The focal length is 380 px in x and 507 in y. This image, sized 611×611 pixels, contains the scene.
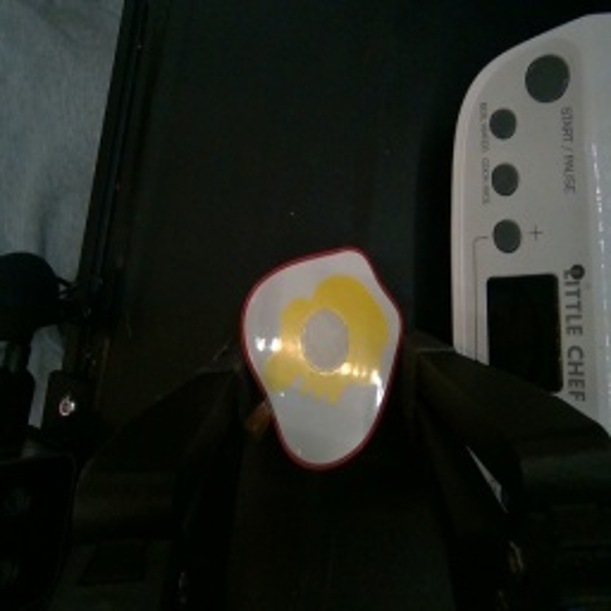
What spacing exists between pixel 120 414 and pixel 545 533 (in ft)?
0.53

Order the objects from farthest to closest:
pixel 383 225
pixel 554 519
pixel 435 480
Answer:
pixel 383 225 → pixel 435 480 → pixel 554 519

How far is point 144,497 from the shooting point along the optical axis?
0.07 m

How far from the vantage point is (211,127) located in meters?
0.18

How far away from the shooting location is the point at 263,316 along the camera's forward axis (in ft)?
0.41

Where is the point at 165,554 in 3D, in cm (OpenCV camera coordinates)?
(-2.6, 3.5, 6.8)

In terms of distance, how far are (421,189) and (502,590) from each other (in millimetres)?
118

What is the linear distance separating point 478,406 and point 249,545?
0.355 ft

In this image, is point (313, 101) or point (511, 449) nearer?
point (511, 449)

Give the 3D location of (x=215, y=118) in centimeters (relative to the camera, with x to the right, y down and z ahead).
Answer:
(-4.4, -6.8, 18.2)

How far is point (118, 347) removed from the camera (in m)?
0.17

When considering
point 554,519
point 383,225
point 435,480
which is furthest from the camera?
point 383,225

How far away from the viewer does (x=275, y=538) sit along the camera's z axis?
0.15 meters

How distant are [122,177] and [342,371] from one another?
13.1 cm

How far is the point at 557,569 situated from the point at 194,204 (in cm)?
16.5

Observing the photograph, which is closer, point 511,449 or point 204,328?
point 511,449

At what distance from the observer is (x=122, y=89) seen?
0.606 ft

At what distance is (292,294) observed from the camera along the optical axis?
126 mm

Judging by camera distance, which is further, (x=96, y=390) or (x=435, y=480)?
(x=96, y=390)

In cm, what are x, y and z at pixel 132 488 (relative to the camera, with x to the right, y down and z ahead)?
(-3.3, 2.6, 7.0)

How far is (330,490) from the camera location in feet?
0.50

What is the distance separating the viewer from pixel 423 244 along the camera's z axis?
0.16 meters

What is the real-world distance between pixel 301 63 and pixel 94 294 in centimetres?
12.8
